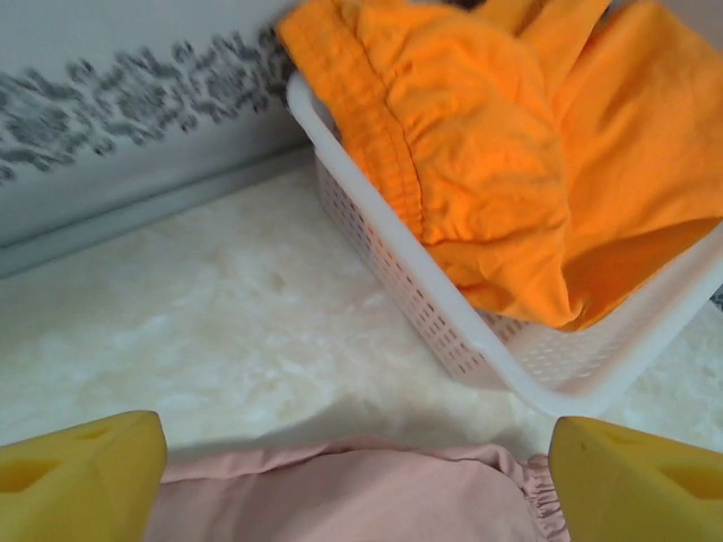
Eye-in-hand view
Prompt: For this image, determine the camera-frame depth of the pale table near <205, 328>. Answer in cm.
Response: 29.3 cm.

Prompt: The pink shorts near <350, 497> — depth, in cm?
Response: Somewhere near 25.3 cm.

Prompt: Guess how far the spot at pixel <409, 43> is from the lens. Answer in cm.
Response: That's 25.5 cm.

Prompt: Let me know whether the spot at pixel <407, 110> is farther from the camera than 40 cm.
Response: no

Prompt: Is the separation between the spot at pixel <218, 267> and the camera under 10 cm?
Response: no

